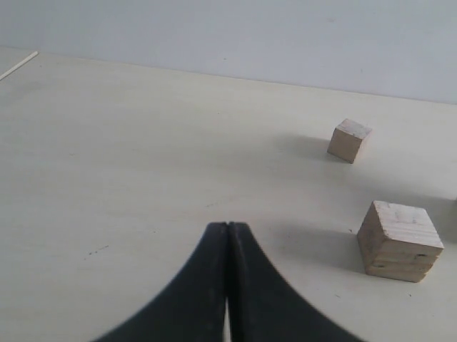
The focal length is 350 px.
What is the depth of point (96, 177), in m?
0.402
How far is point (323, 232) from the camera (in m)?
0.367
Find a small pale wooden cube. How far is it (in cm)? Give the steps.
Location: (400, 245)
Edge pixels: (357, 234), (442, 249)
Size in the image = √((442 − 357)² + (249 − 234)²) = 86 px
True size ≈ 7.7 cm
Depth = focal length × true size ÷ size in the image = 350 × 7.7 ÷ 86 = 31.3 cm
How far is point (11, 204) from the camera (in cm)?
35.6
